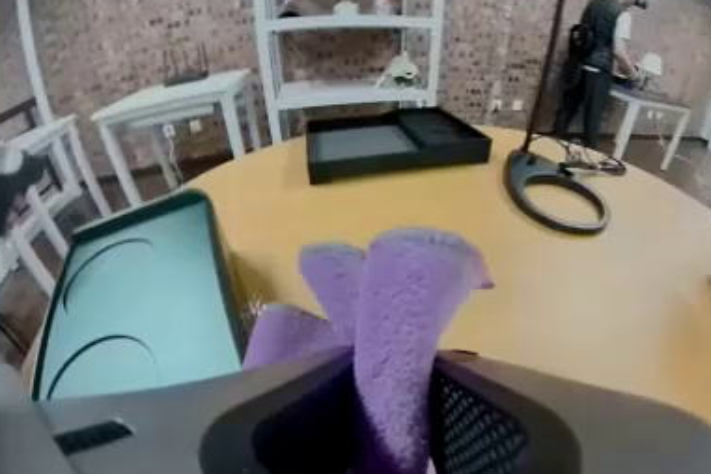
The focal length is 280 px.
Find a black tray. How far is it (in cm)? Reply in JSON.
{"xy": [402, 140], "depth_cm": 52.9}
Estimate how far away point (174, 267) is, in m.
0.170
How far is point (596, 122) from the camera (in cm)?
200.9
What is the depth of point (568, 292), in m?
0.241
